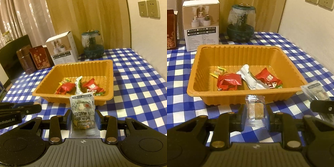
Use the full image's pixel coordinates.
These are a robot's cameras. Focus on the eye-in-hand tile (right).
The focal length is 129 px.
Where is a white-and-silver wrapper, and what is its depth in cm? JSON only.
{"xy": [249, 79], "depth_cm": 34.5}
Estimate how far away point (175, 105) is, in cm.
25.9
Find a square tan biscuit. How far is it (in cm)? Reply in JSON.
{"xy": [255, 111], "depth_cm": 15.5}
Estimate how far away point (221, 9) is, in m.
0.531
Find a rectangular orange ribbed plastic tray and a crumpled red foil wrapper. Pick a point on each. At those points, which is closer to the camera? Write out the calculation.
Rectangular orange ribbed plastic tray: at (232, 51), depth ≈ 39.9 cm
Crumpled red foil wrapper: at (228, 81), depth ≈ 32.2 cm
Comparison: 32.2 < 39.9
Closer to the camera: crumpled red foil wrapper
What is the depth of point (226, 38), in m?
0.582
